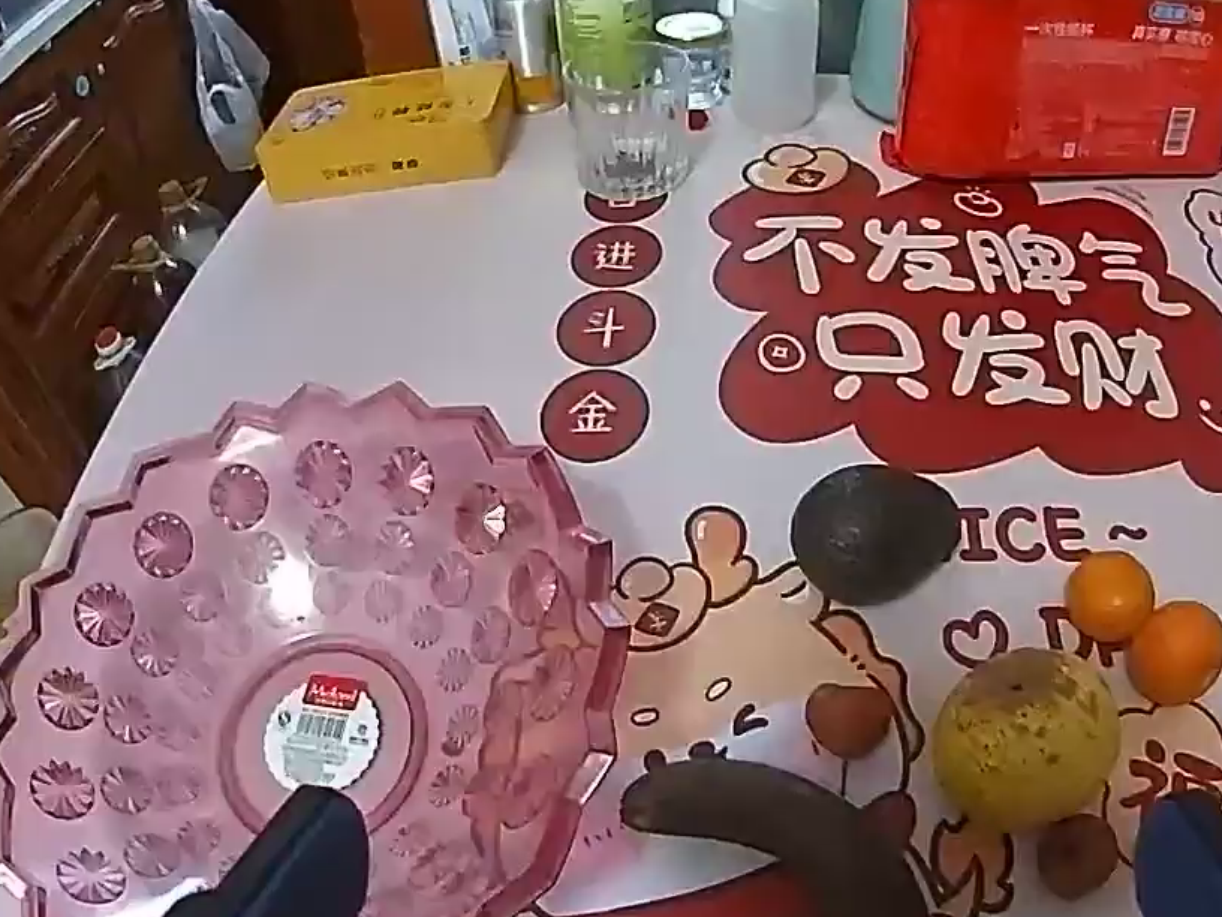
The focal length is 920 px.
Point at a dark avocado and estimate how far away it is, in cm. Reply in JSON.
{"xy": [875, 534], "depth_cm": 36.4}
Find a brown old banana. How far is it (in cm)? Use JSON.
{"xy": [884, 905], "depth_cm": 29.5}
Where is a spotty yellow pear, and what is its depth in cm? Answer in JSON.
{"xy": [1025, 739], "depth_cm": 30.0}
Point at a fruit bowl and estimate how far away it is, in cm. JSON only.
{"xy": [298, 706], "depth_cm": 35.6}
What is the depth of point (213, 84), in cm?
144.6
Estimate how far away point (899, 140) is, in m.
0.583
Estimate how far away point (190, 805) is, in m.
0.322
